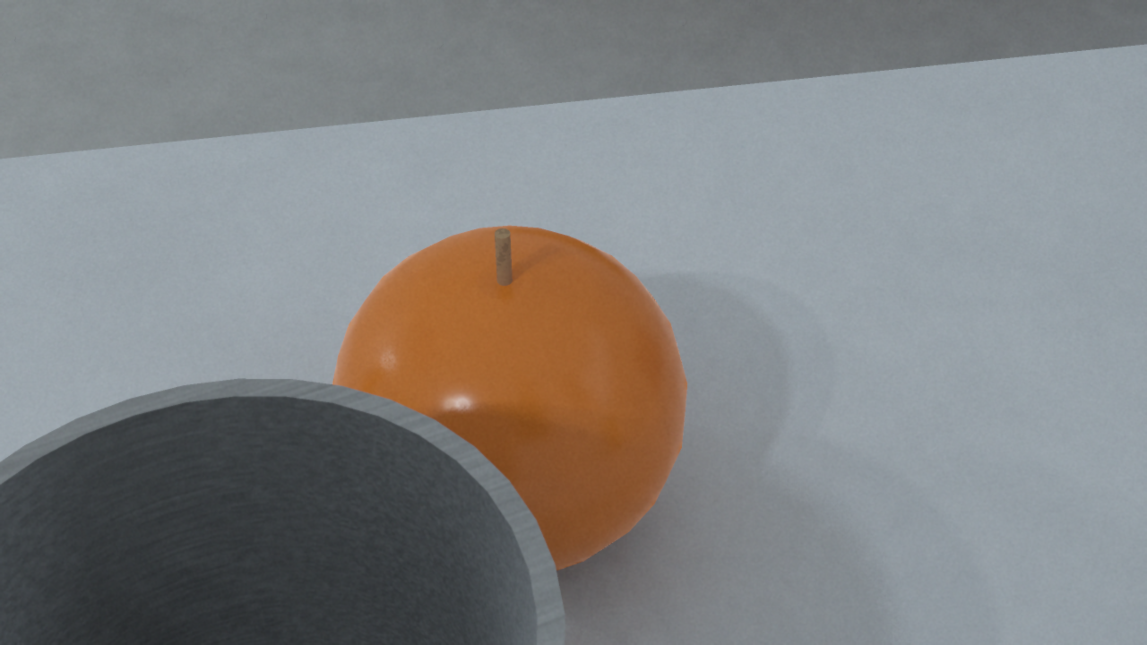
- What is the distance between the point at (1075, 520) and the point at (923, 18), measured point to point, in m? Just the number.
= 1.330
- The point at (512, 369) or the point at (944, 571): which one is nearer the camera?
= point at (512, 369)
- Seen from the camera, which is farther off, the point at (893, 563) or the point at (264, 619)?
= point at (893, 563)
- Give an estimate of the distance between the point at (893, 563) and the point at (264, 619). Use m. Just the number.
= 0.119
